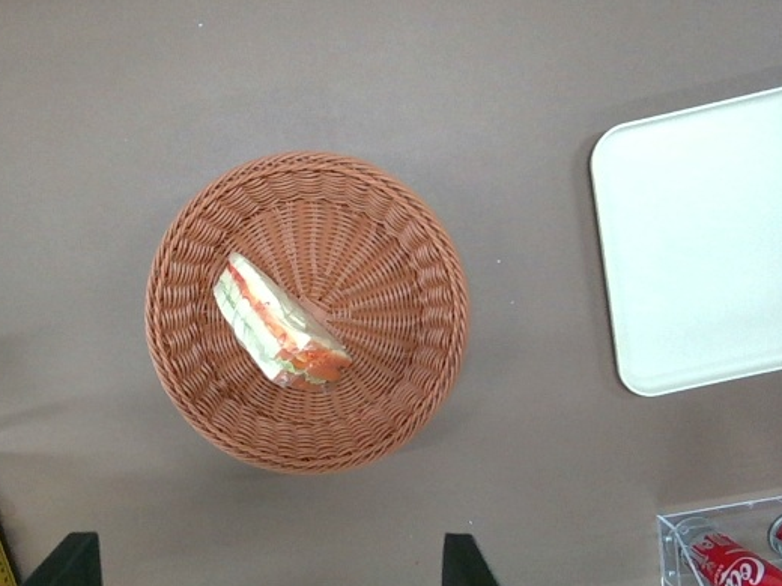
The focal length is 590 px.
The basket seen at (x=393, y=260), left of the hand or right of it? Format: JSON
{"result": "right"}
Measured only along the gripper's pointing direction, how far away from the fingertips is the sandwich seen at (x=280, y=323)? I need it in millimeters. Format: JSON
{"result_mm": 321}
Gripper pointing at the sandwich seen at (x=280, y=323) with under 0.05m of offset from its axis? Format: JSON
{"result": true}
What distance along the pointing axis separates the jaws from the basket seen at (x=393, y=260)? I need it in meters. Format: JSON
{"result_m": 0.411}
